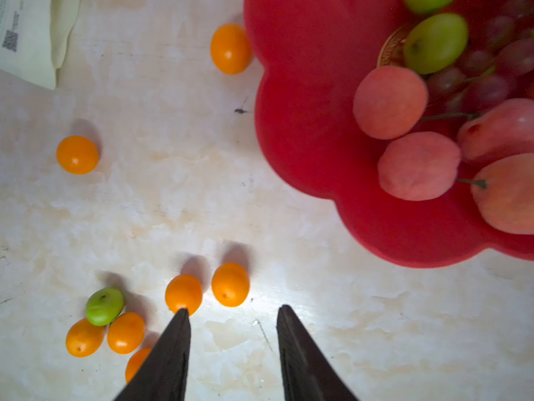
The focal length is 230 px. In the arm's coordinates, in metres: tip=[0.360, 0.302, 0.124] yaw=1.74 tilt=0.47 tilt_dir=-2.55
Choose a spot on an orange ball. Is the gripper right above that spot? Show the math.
Orange ball: at (183, 295)
Going straight down, the gripper lands at: (256, 245)
Offset right in the picture: about -0.059 m
Offset up in the picture: about -0.036 m
Picture right, in the arm's axes = (cos(yaw), sin(yaw)) = (cos(1.74), sin(1.74)) = (-0.168, 0.986)
Picture up, in the arm's axes = (-sin(yaw), cos(yaw)) = (-0.986, -0.168)
Move = offset right * picture right + offset up * picture up = -0.059 * (-0.168, 0.986) + (-0.036) * (-0.986, -0.168) = (0.045, -0.052) m
Goal = tip + move = (0.360, 0.302) + (0.045, -0.052) = (0.405, 0.250) m
Length of the move = sqrt(0.045^2 + (-0.052)^2) = 0.069 m
Lined up (within 0.02 m)? 0.069 >= 0.02, so no
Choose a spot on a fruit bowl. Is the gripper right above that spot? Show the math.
Fruit bowl: at (316, 42)
Going straight down, the gripper lands at: (256, 245)
Offset right in the picture: about 0.047 m
Offset up in the picture: about 0.151 m
Picture right, in the arm's axes = (cos(yaw), sin(yaw)) = (cos(1.74), sin(1.74)) = (-0.168, 0.986)
Picture up, in the arm's axes = (-sin(yaw), cos(yaw)) = (-0.986, -0.168)
Move = offset right * picture right + offset up * picture up = 0.047 * (-0.168, 0.986) + 0.151 * (-0.986, -0.168) = (-0.157, 0.021) m
Goal = tip + move = (0.360, 0.302) + (-0.157, 0.021) = (0.203, 0.323) m
Length of the move = sqrt((-0.157)^2 + 0.021^2) = 0.158 m
Lined up (within 0.02 m)? 0.158 >= 0.02, so no
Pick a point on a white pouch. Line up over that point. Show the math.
White pouch: at (12, 34)
Going straight down, the gripper lands at: (256, 245)
Offset right in the picture: about -0.227 m
Offset up in the picture: about 0.184 m
Picture right, in the arm's axes = (cos(yaw), sin(yaw)) = (cos(1.74), sin(1.74)) = (-0.168, 0.986)
Picture up, in the arm's axes = (-sin(yaw), cos(yaw)) = (-0.986, -0.168)
Move = offset right * picture right + offset up * picture up = -0.227 * (-0.168, 0.986) + 0.184 * (-0.986, -0.168) = (-0.143, -0.255) m
Goal = tip + move = (0.360, 0.302) + (-0.143, -0.255) = (0.217, 0.047) m
Length of the move = sqrt((-0.143)^2 + (-0.255)^2) = 0.292 m
Lined up to begin with (within 0.02 m)? 0.292 >= 0.02, so no
